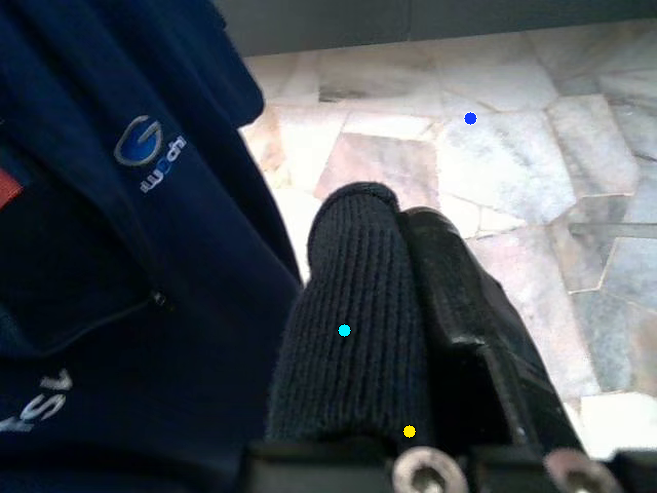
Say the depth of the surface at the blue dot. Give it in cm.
Depth: 99.8cm.

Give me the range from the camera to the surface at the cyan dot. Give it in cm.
Around 6.2cm.

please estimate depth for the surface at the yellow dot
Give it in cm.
It's about 6.9cm away.

